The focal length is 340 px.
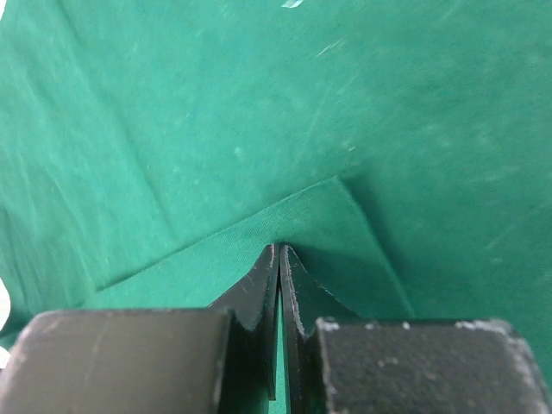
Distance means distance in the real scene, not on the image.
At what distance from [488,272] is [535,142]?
0.041 metres

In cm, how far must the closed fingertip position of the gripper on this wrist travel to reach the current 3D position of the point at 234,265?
2.9

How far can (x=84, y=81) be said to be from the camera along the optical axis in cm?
18.7

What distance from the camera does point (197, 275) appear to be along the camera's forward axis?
0.183 meters

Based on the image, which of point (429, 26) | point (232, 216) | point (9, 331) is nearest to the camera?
point (429, 26)

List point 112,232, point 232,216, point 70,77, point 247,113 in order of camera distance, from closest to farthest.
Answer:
point 247,113
point 232,216
point 70,77
point 112,232

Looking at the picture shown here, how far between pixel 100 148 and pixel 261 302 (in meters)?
0.162

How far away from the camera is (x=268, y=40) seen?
123 millimetres

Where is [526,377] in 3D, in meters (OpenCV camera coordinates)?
(0.022, 0.015, 0.031)

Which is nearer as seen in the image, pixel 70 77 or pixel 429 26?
pixel 429 26

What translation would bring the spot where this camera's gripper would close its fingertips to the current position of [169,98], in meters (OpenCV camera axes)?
(-0.051, -0.071, 0.008)

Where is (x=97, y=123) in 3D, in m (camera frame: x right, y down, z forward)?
(-0.106, -0.051, 0.192)

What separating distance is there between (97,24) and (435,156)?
0.173 metres

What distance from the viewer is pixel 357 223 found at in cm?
12.6

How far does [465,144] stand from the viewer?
0.329 ft

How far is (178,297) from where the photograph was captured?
0.653ft

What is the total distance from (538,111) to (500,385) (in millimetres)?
88

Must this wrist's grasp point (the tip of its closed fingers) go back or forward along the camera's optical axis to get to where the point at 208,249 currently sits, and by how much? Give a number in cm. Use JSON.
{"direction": "forward", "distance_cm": 2.3}

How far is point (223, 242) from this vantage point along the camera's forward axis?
16.5 cm

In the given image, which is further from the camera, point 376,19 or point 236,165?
point 236,165

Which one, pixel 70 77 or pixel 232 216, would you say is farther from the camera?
pixel 70 77

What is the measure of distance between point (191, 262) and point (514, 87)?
15.8cm

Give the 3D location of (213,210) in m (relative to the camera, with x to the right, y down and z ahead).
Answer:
(-0.033, -0.001, 0.163)

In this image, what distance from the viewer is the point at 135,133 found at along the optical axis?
176 mm

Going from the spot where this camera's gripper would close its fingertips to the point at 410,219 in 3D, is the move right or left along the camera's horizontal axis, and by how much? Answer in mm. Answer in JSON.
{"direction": "right", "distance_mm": 45}

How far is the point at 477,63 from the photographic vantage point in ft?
0.305

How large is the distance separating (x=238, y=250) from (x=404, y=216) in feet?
0.261
